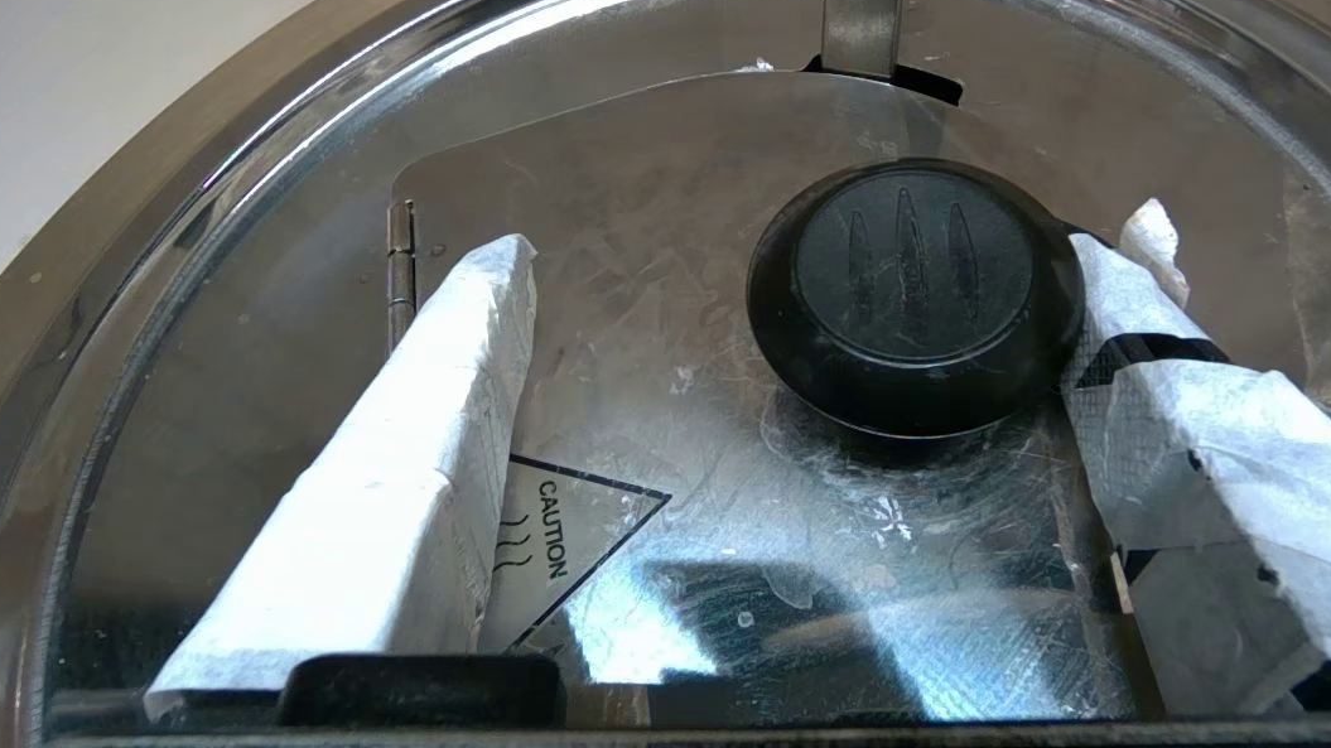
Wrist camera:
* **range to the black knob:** 10 centimetres
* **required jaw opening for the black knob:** 4 centimetres
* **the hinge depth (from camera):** 15 centimetres
